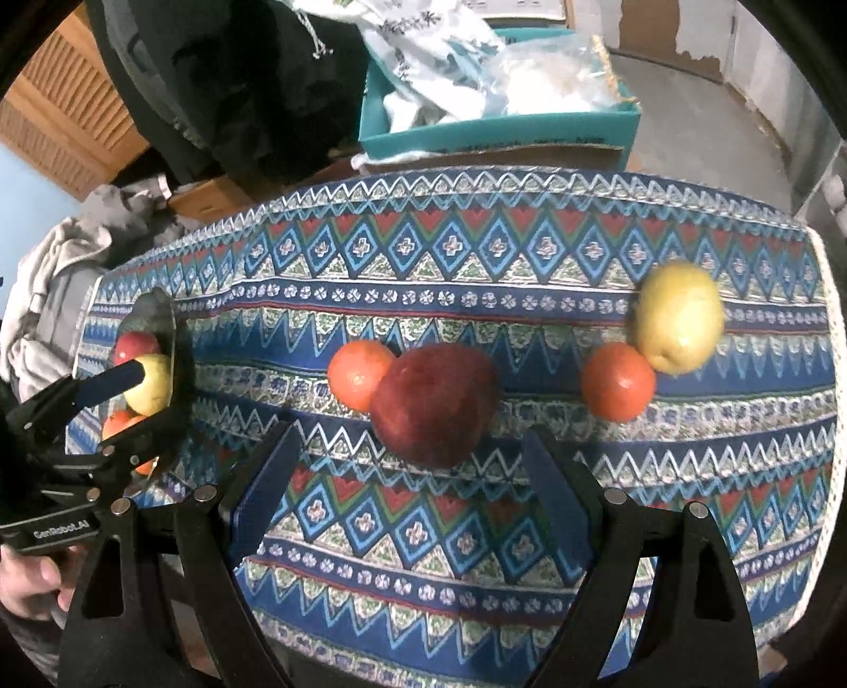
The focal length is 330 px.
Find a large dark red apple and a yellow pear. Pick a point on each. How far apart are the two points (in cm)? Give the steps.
Large dark red apple: pixel (433, 405), depth ≈ 14.9 cm
Yellow pear: pixel (681, 311), depth ≈ 13.2 cm
Offset across the image ≈ 14.4 cm
Depth offset = 14.9 - 13.2 = 1.7 cm
Distance = sqrt(offset across the image^2 + depth offset^2) = sqrt(14.4^2 + 1.7^2) = 14.5 cm
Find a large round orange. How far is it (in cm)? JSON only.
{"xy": [619, 380], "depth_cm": 15.3}
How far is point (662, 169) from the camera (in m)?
0.543
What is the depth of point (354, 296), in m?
0.248
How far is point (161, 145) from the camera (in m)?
0.420
